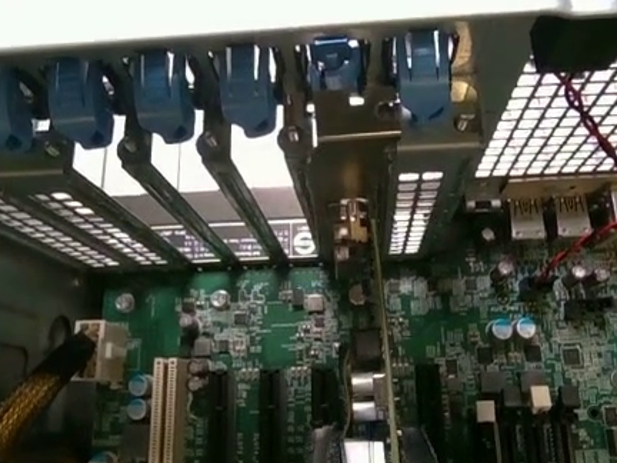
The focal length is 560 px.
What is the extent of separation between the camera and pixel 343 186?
0.520ft

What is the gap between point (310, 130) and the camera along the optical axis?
13.7 cm

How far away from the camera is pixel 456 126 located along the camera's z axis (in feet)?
0.44

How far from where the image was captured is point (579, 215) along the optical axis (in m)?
0.22

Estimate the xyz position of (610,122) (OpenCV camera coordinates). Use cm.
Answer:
(9.1, -3.3, 16.5)

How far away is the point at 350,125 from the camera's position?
13.4cm

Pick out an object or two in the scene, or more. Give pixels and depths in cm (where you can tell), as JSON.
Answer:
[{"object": "gpu", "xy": [380, 353]}, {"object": "motherboard", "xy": [552, 353], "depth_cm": 21.9}]

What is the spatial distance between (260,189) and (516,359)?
0.427 ft

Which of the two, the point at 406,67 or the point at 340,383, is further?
the point at 340,383

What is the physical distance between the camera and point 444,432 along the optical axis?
212 millimetres

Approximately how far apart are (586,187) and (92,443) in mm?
219

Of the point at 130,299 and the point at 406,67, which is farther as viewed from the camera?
the point at 130,299

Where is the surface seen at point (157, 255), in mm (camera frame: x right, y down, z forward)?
(-59, 9, 220)

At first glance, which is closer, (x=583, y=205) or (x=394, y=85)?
(x=394, y=85)

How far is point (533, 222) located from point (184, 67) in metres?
0.15

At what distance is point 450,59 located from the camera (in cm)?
13.2

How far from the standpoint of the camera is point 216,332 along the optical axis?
0.23m

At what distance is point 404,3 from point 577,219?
155 millimetres
